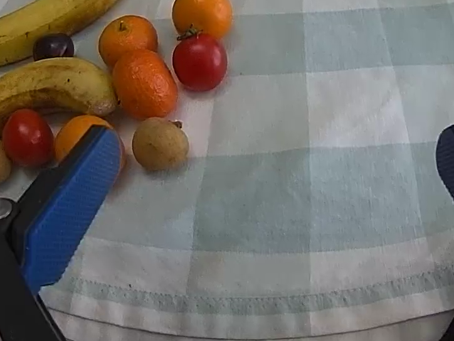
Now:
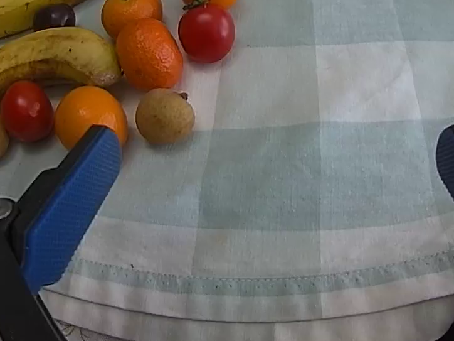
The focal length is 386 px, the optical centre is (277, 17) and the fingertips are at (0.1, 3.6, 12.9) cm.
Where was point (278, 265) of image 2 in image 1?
[269, 286]
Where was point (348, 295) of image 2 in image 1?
[336, 314]
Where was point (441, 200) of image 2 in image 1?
[428, 221]
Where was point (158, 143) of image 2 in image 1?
[154, 170]
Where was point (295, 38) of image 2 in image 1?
[287, 66]
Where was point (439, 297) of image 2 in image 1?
[425, 316]
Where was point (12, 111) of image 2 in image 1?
[14, 138]
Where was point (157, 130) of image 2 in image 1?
[153, 157]
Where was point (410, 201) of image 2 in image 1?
[398, 223]
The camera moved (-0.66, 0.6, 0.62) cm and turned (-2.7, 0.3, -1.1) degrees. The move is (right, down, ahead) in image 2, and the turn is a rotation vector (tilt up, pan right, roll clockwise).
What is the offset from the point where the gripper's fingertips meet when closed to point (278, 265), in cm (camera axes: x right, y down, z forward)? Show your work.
In image 1: (269, 286)
Lens distortion: too large to triangulate
Depth by eye ~ 13.2 cm
Right of the camera ~ 0.0 cm
Down from the camera ~ 10.0 cm
From the fingertips = (right, down, depth) - fingertips = (0.0, 10.0, 13.2) - (0.1, 3.6, 12.9) = (-0.1, 6.4, 0.3) cm
Between the fingers? no
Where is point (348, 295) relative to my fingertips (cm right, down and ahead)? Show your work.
In image 1: (336, 314)
Lens distortion: too large to triangulate
Depth by eye ~ 11.9 cm
Right of the camera ~ 2.8 cm
Down from the camera ~ 10.8 cm
From the fingertips = (right, down, depth) - fingertips = (2.8, 10.8, 11.9) - (0.1, 3.6, 12.9) = (2.7, 7.2, -1.0) cm
Between the fingers? no
